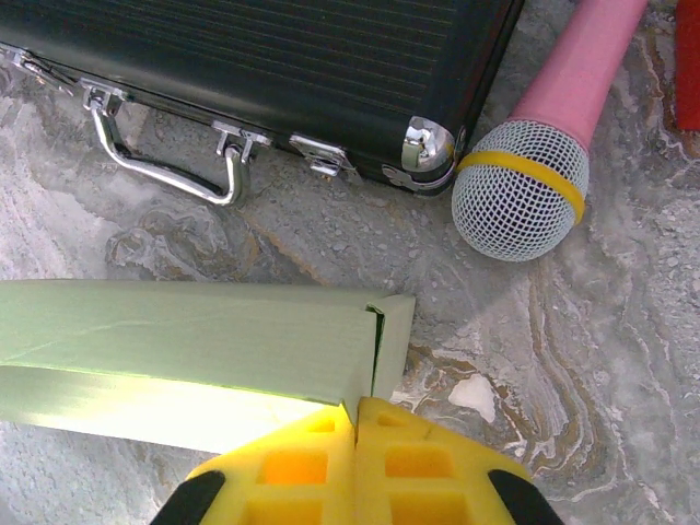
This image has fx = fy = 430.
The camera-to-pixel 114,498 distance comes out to 9 inches.
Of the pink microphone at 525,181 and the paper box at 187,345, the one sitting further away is the pink microphone.
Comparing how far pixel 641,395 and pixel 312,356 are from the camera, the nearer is pixel 312,356.
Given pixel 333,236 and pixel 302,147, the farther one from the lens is pixel 333,236.
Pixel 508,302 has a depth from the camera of 8 inches.
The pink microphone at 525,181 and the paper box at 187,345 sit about 5 inches from each other.
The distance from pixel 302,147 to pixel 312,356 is 5 inches.
